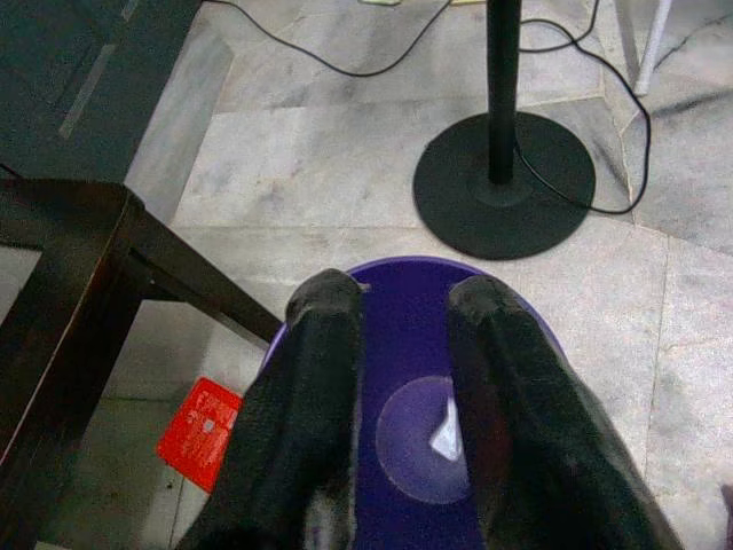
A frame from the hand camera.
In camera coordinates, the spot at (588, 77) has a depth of 82.2 cm.
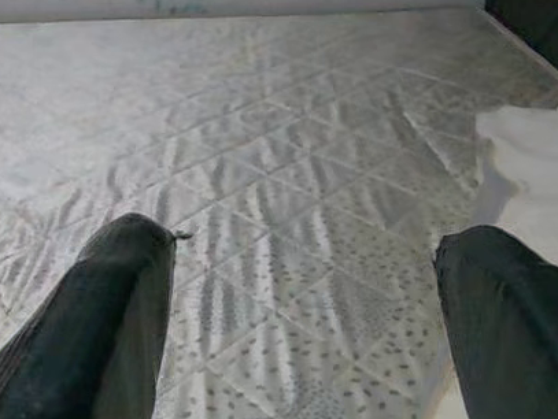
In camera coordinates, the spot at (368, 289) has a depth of 62.0 cm.
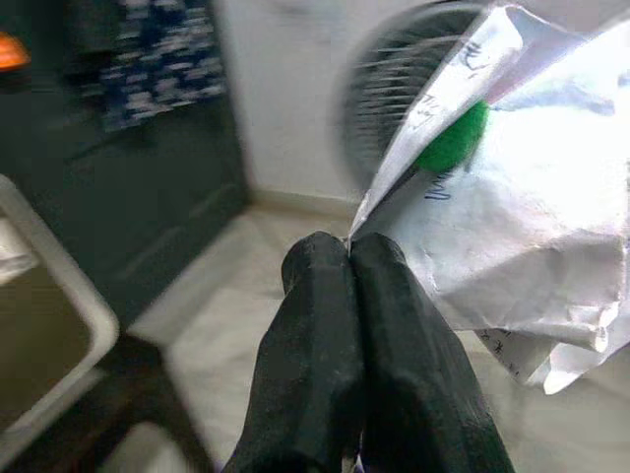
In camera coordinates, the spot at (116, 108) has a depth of 91.6 cm.
